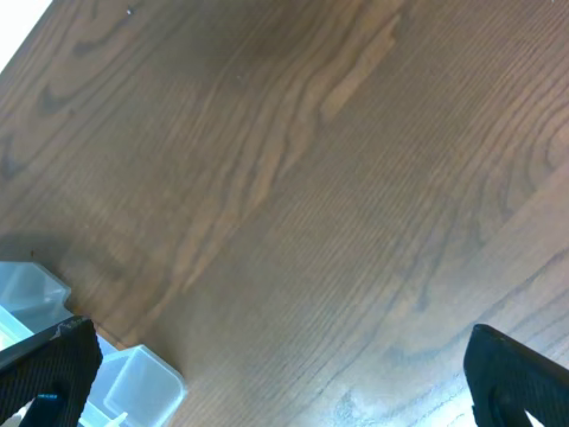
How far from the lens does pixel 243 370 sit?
37.9 centimetres

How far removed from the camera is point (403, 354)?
0.350 metres

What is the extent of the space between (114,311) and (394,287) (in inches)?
11.51

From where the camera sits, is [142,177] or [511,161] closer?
[511,161]

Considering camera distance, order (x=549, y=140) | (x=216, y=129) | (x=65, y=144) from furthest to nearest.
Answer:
(x=65, y=144), (x=216, y=129), (x=549, y=140)

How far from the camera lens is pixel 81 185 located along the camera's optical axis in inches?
16.74

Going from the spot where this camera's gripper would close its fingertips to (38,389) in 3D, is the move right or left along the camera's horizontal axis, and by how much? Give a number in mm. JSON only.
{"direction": "left", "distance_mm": 47}

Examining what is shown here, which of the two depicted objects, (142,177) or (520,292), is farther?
(142,177)

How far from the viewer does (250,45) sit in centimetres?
39.0

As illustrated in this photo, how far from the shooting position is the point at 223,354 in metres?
0.384

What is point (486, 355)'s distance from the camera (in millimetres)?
85

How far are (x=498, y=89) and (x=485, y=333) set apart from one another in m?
0.324

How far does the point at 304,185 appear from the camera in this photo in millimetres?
374

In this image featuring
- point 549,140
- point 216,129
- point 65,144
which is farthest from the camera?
point 65,144

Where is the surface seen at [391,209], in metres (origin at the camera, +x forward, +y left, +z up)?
(0.356, -0.099, 0.004)

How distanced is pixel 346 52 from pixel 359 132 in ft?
0.258

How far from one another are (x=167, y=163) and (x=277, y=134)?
0.122m

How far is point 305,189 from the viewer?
0.373m

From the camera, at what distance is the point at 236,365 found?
14.97 inches

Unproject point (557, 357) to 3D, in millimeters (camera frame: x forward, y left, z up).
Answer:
(325, -229, -121)

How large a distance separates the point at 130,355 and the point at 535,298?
0.388 meters

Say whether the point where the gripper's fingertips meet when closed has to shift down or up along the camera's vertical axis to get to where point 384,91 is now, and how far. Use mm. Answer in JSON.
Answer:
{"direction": "up", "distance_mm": 148}

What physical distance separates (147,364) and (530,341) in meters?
0.362

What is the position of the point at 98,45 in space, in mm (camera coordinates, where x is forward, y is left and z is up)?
(427, 210, 190)

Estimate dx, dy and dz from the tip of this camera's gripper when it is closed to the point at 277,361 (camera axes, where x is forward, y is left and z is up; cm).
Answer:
(27.7, 0.4, -10.8)

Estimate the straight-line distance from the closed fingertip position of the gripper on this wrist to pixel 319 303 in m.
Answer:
0.278

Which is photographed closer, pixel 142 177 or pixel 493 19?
pixel 493 19
